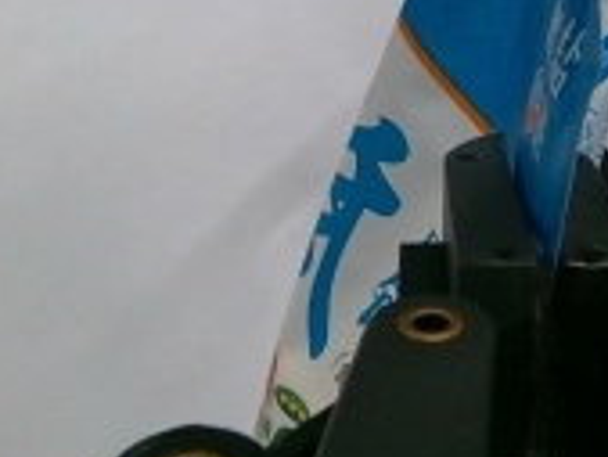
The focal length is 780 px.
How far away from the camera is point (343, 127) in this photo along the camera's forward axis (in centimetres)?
38.7

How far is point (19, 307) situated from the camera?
0.30m

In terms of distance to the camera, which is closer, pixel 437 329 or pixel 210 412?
pixel 437 329

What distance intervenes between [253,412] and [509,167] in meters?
0.21

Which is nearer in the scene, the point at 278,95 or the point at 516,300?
the point at 516,300

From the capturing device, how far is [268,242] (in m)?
0.34

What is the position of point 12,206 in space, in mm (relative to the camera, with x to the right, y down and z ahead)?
(-110, -9, 324)

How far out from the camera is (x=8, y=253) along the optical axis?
12.30 inches

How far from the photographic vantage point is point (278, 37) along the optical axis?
414 mm

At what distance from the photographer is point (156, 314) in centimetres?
30.9

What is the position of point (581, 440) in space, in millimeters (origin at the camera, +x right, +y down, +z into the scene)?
(31, 23, 83)

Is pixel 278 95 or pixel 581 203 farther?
pixel 278 95

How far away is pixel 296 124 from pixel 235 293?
10.0cm

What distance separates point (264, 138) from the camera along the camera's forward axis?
371 millimetres

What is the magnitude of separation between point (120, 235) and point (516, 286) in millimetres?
262

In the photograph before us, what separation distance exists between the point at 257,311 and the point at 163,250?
0.04m

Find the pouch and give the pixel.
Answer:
[519,44]

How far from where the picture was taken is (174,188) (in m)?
0.34
